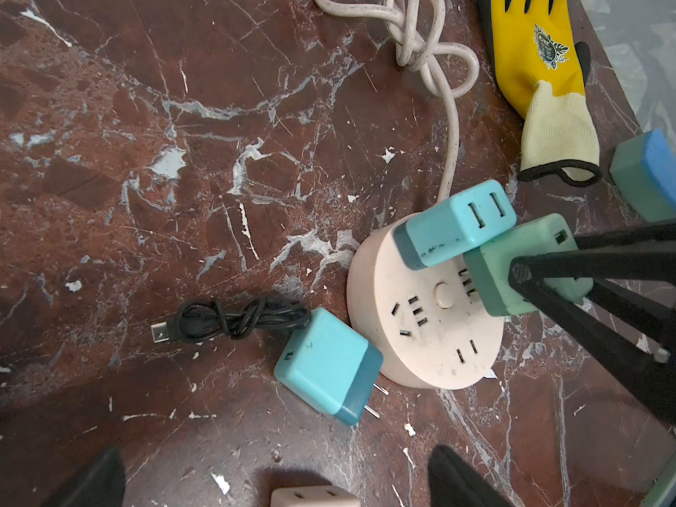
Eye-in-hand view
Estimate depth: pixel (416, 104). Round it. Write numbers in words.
Twelve inches.
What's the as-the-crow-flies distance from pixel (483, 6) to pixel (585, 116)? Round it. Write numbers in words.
Five inches.
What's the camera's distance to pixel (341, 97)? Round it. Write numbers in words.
Ten inches.
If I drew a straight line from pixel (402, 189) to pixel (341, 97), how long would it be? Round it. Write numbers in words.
Three inches.
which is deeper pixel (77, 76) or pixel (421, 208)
Pixel (421, 208).
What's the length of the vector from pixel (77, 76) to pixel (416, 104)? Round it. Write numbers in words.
Ten inches.
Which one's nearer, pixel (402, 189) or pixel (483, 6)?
Pixel (402, 189).
